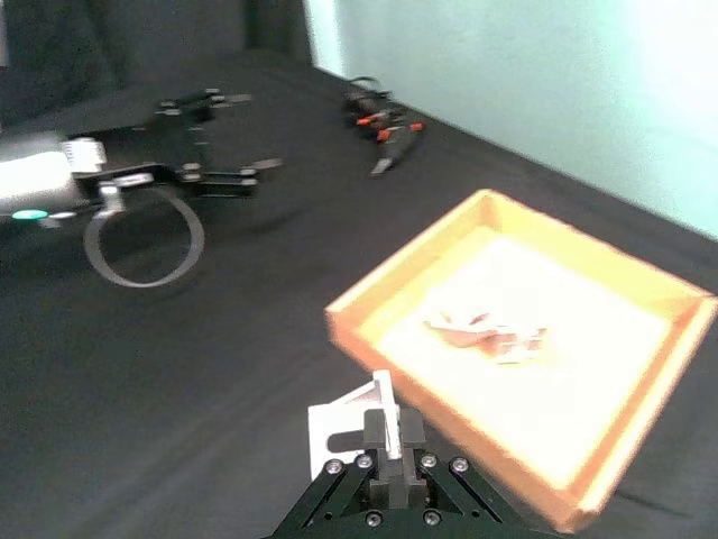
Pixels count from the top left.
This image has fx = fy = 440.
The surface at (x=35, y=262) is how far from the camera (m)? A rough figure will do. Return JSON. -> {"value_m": 0.42}
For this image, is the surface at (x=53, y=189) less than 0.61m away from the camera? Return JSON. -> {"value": true}
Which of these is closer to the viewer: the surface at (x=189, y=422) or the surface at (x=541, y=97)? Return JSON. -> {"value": "surface at (x=189, y=422)"}
